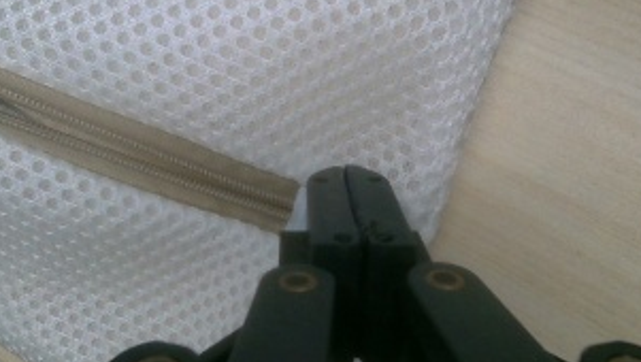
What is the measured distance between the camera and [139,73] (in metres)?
0.118

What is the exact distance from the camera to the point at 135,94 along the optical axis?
11.8 cm

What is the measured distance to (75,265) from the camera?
4.83 inches

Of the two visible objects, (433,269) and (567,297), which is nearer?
(433,269)

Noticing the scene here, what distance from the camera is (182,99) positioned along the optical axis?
0.117 m

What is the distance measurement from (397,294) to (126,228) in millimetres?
78

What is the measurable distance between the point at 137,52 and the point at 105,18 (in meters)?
0.013

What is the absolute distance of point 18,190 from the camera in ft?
0.394

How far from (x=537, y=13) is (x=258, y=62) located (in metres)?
0.065

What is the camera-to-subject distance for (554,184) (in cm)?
10.8

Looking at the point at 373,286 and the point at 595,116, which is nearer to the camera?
the point at 373,286

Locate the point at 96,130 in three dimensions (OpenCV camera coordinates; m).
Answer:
(-0.059, -0.013, 0.119)

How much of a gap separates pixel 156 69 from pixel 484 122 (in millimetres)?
82

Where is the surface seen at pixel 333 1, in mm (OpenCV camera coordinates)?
(3, -43, 110)

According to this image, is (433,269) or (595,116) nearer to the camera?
(433,269)

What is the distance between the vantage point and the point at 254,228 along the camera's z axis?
10.2 centimetres

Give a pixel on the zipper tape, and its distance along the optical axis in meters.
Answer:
(116, 147), 0.119 meters

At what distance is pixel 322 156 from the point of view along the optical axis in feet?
0.325
